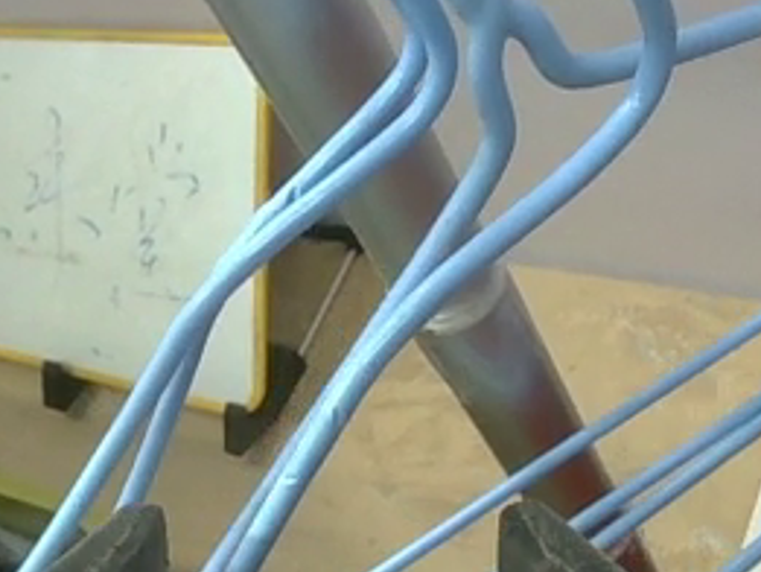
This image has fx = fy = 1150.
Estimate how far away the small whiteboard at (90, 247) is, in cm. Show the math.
Actual size ≈ 20.9 cm
Opposite edges: (90, 33), (90, 377)
Size in the image = 377 − 33 = 344 px
Depth = focal length × actual size ÷ size in the image = 1150 × 20.9 ÷ 344 = 69.9 cm
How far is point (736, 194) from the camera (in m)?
0.56
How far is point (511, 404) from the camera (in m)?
0.23
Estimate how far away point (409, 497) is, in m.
0.63
